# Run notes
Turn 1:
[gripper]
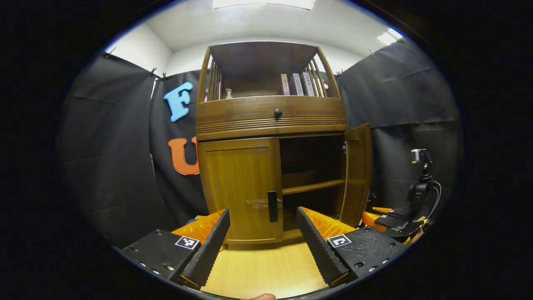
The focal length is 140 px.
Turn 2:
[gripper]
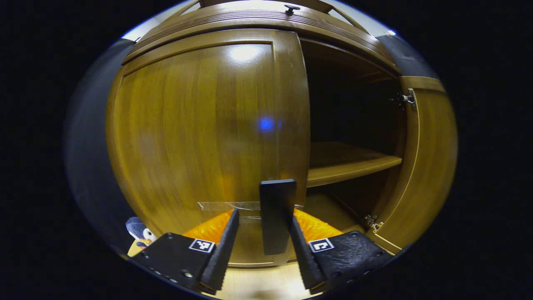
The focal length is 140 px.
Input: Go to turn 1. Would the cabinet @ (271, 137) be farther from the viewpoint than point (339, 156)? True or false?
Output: False.
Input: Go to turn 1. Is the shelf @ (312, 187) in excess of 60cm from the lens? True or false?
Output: False.
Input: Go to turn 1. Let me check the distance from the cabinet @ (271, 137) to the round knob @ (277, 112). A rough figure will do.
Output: 9cm.
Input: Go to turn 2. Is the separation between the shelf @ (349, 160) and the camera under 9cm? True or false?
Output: False.
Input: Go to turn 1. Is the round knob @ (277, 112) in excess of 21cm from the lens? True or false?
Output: True.
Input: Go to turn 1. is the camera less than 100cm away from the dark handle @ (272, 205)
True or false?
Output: True.
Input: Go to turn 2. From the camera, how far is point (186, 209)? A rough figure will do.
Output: 13cm.
